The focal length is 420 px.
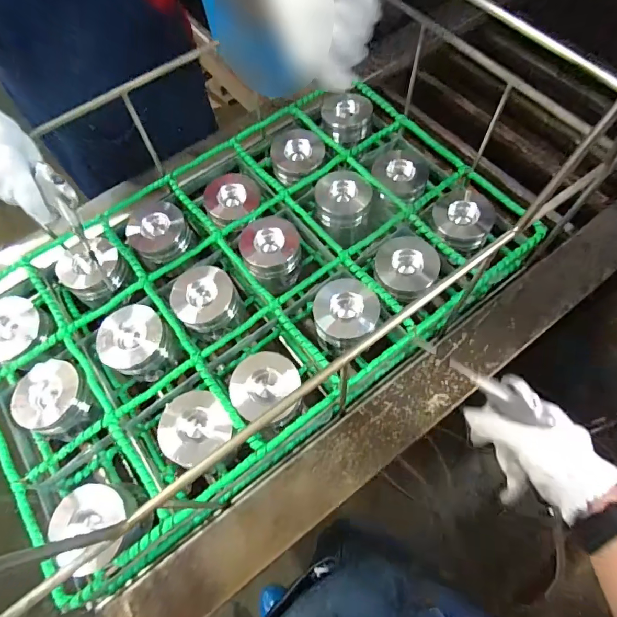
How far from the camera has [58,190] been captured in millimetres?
483

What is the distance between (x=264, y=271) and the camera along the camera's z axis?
0.668m

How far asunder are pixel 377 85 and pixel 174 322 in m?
0.678

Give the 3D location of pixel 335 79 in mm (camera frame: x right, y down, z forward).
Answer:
(29, -248, 451)

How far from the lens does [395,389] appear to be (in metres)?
0.601

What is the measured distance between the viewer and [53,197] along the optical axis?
49.7 centimetres

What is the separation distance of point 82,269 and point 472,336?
0.624m

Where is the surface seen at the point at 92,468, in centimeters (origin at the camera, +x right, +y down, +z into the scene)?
(-31.8, 23.6, 61.3)

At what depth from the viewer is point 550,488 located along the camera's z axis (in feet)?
1.281

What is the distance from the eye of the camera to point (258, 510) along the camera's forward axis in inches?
21.42

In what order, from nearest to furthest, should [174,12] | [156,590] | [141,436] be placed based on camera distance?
[156,590]
[141,436]
[174,12]

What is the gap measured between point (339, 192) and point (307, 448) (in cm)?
40.9

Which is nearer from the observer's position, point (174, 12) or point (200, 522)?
point (200, 522)

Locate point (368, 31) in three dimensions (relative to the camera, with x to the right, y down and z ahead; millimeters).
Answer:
(64, -295, 444)

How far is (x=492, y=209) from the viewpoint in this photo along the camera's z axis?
68.4 centimetres

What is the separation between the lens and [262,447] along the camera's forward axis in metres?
0.512

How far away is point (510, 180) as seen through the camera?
0.810 metres

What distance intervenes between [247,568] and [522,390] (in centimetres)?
39.1

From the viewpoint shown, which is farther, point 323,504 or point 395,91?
point 395,91

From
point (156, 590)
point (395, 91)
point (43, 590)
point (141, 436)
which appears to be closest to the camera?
point (43, 590)

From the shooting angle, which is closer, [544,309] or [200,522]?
[200,522]

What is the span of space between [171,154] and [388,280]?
18.15 inches

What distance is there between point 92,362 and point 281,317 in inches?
11.66
